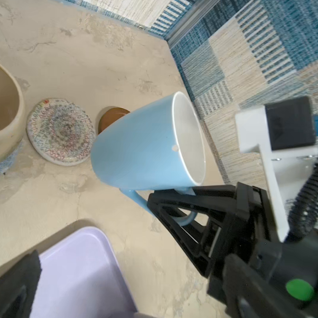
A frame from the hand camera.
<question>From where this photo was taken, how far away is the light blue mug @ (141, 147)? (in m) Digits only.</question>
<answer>0.167</answer>
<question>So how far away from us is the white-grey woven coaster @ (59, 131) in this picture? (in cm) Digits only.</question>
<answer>28.4</answer>
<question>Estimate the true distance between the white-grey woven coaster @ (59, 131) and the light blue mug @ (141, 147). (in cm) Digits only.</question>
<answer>18.2</answer>
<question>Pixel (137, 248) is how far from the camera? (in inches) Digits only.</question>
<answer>13.0</answer>
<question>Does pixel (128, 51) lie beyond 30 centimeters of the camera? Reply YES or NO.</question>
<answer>YES</answer>
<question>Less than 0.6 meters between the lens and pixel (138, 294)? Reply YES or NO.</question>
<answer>YES</answer>
